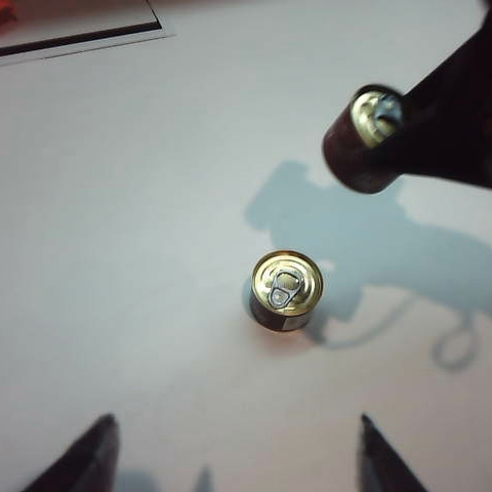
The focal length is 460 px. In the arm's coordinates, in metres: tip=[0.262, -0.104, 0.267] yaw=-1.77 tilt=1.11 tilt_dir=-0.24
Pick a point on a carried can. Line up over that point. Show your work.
Carried can: at (362, 137)
Going straight down, the gripper lands: below the image
Offset right in the image: about 0.058 m
Offset up in the image: about 0.173 m
Image right, in the arm's axes = (cos(yaw), sin(yaw)) = (cos(-1.77), sin(-1.77)) = (-0.198, -0.980)
Image up, in the arm's axes = (-sin(yaw), cos(yaw)) = (0.980, -0.198)
Move = offset right * image right + offset up * image up = 0.058 * (-0.198, -0.980) + 0.173 * (0.980, -0.198) = (0.158, -0.091) m
New position = tip + move = (0.262, -0.104) + (0.158, -0.091) = (0.420, -0.195) m
Distance to move = sqrt(0.158^2 + (-0.091)^2) = 0.182 m
Lined up before the move (within 0.02 m)? 0.182 >= 0.02, so no
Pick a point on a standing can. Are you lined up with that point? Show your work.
Standing can: at (285, 291)
Going straight down, the gripper lands: below the image
Offset right in the image: about 0.027 m
Offset up in the image: about 0.140 m
Image right, in the arm's axes = (cos(yaw), sin(yaw)) = (cos(-1.77), sin(-1.77)) = (-0.198, -0.980)
Image up, in the arm's axes = (-sin(yaw), cos(yaw)) = (0.980, -0.198)
Move = offset right * image right + offset up * image up = 0.027 * (-0.198, -0.980) + 0.140 * (0.980, -0.198) = (0.132, -0.054) m
New position = tip + move = (0.262, -0.104) + (0.132, -0.054) = (0.394, -0.158) m
Distance to move = sqrt(0.132^2 + (-0.054)^2) = 0.143 m
Lined up (within 0.02 m)? 0.143 >= 0.02, so no
